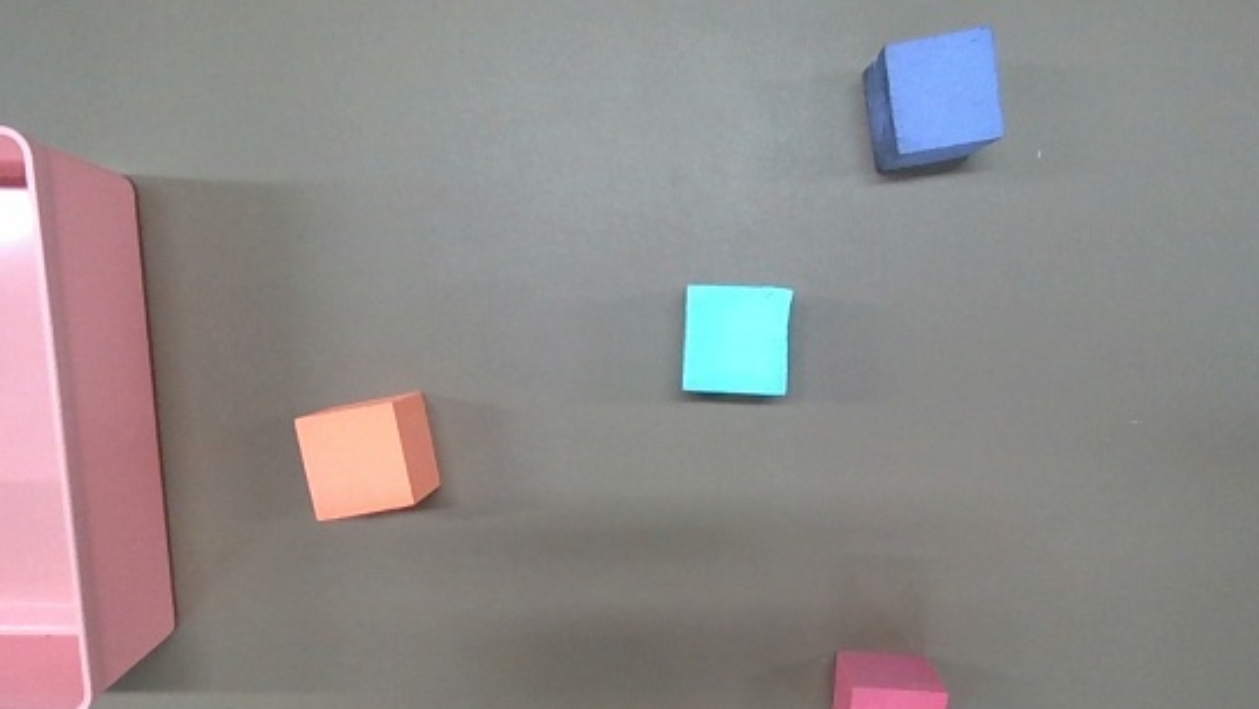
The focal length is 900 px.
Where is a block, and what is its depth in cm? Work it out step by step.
Position in the image: (370, 461)
Edge pixels: (306, 469), (433, 445)
Span in pixels = sqrt((433 - 306)**2 + (469 - 445)**2) = 129 px
Physical span ~ 7.7 cm
Depth = focal length * physical span / span in pixels = 900 * 7.7 / 129 = 53.7 cm
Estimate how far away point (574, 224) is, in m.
0.554
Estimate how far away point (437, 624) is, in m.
0.597
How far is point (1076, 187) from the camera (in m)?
0.547
